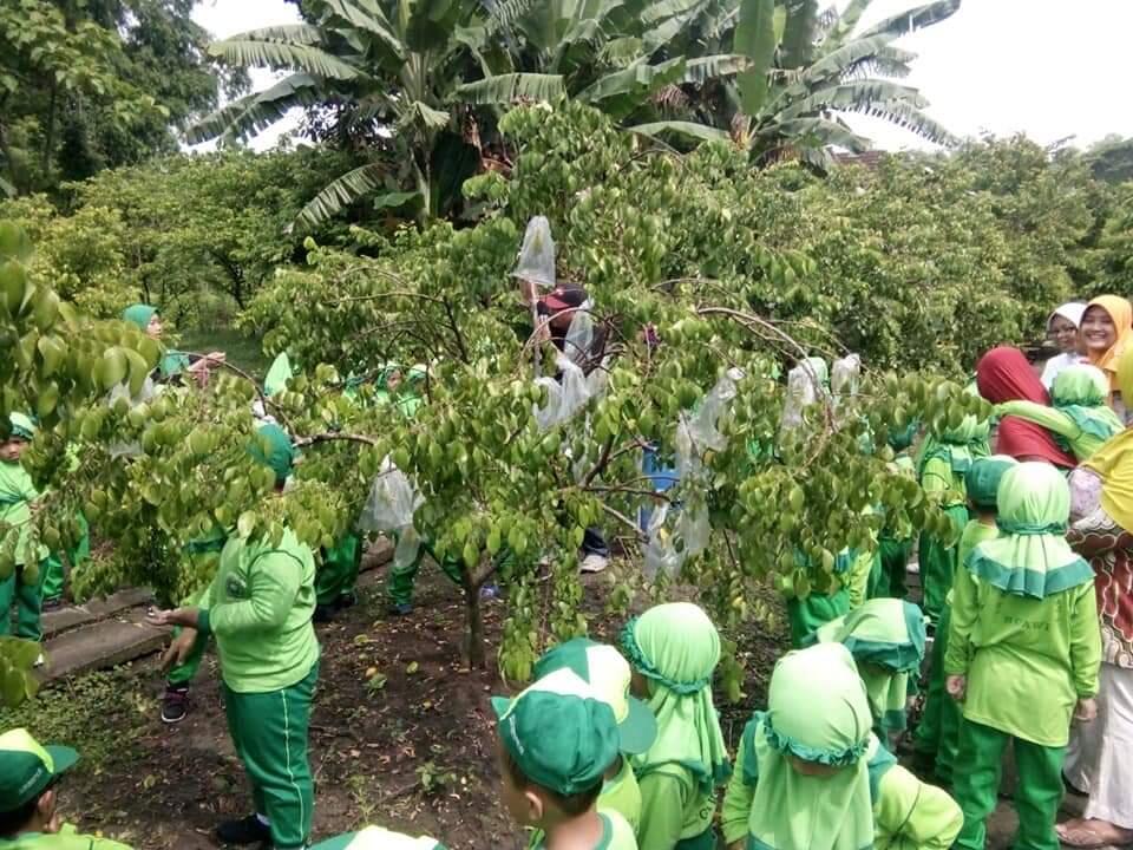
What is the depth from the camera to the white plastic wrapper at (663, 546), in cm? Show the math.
Edge pixels: (657, 503), (669, 575)
Real size across the line of sight ≈ 26.6 cm
Apparent size = sqrt((669 - 657)^2 + (575 - 503)^2) = 73 px
Focal length ≈ 840 px
Depth = focal length * real size / apparent size = 840 * 26.6 / 73 = 306.1 cm
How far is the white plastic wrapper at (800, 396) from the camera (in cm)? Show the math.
Edge pixels: (811, 357), (790, 427)
Real size across the line of sight ≈ 22.9 cm
Apparent size = sqrt((811 - 790)^2 + (427 - 357)^2) = 73 px
Depth = focal length * real size / apparent size = 840 * 22.9 / 73 = 263.5 cm
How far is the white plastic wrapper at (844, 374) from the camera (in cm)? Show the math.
Edge pixels: (851, 353), (851, 395)
Real size across the line of sight ≈ 13.2 cm
Apparent size = 395 - 353 = 42 px
Depth = focal length * real size / apparent size = 840 * 13.2 / 42 = 264.0 cm
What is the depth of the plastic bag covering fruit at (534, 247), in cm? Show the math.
Edge pixels: (546, 216), (529, 284)
Real size across the line of sight ≈ 25.4 cm
Apparent size = sqrt((546 - 529)^2 + (284 - 216)^2) = 70 px
Depth = focal length * real size / apparent size = 840 * 25.4 / 70 = 304.8 cm
